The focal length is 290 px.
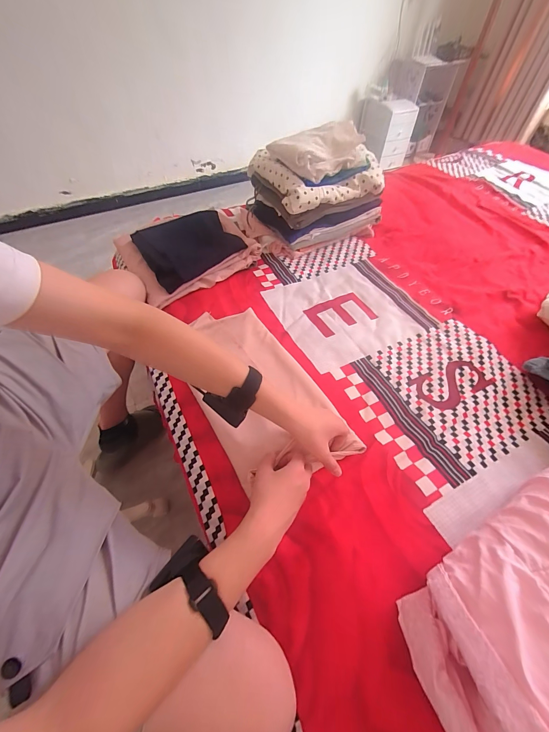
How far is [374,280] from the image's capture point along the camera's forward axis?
32.16 inches

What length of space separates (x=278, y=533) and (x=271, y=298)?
0.56 m

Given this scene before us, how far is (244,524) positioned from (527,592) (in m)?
0.31

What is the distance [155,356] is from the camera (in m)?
0.36

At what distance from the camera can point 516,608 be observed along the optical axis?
29.2 centimetres

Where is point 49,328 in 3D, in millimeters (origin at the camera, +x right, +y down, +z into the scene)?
(-224, -37, 288)

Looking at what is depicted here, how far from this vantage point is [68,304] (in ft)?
0.93

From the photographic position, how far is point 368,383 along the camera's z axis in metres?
0.61

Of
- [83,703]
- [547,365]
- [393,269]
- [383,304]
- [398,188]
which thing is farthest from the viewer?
[398,188]

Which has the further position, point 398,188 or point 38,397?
point 398,188

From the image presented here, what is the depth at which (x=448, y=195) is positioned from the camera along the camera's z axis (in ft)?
3.66

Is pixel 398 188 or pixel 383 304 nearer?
pixel 383 304

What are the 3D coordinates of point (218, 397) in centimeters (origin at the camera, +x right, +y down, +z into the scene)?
(-8.3, 4.7, 42.8)

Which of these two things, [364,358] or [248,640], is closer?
[248,640]

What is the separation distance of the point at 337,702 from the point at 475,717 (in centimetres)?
15.6

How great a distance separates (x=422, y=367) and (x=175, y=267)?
642 mm

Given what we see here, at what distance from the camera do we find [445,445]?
1.745 ft

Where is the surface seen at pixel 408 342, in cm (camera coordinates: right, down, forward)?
(31.6, -5.4, 68.1)

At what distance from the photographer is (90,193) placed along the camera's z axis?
2069 mm

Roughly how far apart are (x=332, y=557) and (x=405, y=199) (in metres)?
1.22

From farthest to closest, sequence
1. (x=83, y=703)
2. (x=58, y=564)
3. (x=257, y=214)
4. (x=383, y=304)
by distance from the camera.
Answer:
(x=257, y=214) → (x=383, y=304) → (x=58, y=564) → (x=83, y=703)

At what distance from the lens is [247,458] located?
1.669ft

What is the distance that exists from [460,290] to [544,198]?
0.75 m
